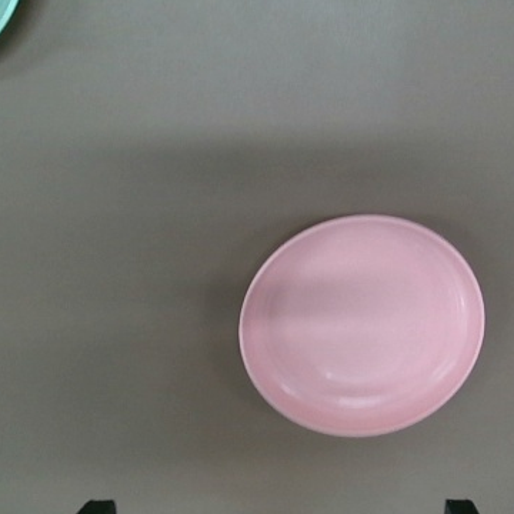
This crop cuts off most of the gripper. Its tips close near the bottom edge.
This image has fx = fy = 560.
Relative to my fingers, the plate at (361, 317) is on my right.
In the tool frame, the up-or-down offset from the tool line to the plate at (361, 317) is 23 millimetres up.
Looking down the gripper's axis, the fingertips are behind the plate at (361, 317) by 304 millimetres.
